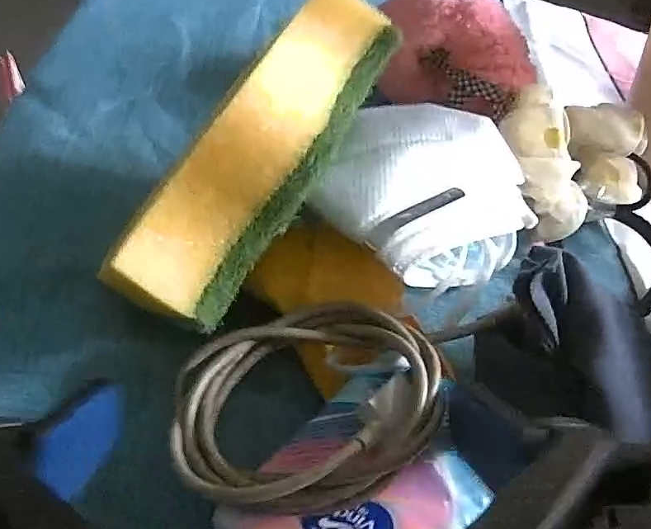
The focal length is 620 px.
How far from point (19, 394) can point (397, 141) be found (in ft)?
0.464

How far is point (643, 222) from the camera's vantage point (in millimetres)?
250

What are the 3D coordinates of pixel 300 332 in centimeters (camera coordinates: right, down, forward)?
(-0.7, 1.9, 16.8)

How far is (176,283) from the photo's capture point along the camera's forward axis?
14.2 cm

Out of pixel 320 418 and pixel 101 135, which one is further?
pixel 101 135

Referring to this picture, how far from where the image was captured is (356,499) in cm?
13.7

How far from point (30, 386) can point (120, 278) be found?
0.063 meters

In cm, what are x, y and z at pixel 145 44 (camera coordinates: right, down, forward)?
(-9.6, -12.0, 30.9)

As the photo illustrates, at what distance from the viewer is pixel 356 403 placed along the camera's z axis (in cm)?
15.8

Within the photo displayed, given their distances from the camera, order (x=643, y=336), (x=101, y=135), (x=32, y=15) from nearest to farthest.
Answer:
(x=643, y=336)
(x=101, y=135)
(x=32, y=15)

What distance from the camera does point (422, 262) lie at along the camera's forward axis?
6.25 inches

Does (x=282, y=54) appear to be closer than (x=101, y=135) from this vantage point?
Yes

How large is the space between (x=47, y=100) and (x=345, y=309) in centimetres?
19.2

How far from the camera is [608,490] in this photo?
0.085 metres

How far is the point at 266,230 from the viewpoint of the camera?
0.508 ft

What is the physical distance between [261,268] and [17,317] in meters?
0.085

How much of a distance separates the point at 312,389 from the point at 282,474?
0.159 ft

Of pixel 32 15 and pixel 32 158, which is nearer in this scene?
pixel 32 158

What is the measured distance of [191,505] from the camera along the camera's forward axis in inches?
6.21

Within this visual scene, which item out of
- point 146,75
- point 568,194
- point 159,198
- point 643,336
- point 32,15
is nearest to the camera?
point 159,198

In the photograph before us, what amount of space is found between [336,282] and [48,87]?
192 mm

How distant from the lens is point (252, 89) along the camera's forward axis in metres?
0.148

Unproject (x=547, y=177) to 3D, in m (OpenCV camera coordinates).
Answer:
(0.084, -0.032, 0.220)
